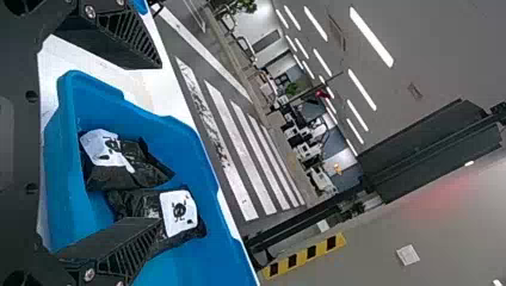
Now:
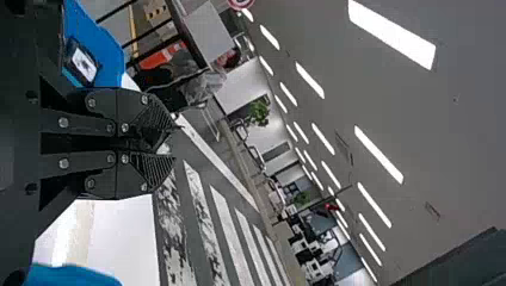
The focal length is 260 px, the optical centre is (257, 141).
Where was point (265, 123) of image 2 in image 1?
[253, 9]
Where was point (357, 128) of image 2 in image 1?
[352, 9]
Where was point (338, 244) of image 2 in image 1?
[326, 129]
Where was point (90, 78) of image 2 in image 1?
out of view
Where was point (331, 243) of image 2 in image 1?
[320, 128]
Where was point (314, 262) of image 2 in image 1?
[304, 145]
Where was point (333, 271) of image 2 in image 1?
[321, 151]
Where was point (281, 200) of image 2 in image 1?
[273, 91]
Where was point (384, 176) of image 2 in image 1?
[375, 61]
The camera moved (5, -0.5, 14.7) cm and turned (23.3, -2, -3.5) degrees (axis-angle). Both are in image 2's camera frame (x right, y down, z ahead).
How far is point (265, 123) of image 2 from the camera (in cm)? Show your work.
Same point in image 1: (253, 9)
Lens distortion: small
Without the rotation = (253, 9) rotated by (-23.3, 2, 3.5) degrees = (266, 125)
Disparity in y = 125 - 123 = 2 px, too small to triangulate
Estimated depth ≈ 870.1 cm
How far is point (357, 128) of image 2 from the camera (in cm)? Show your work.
Same point in image 1: (352, 9)
Lens distortion: small
Without the rotation = (352, 9) rotated by (-23.3, 2, 3.5) degrees = (356, 129)
Disparity in x = 356 - 357 = -1 px, too small to triangulate
Estimated depth ≈ 480.2 cm
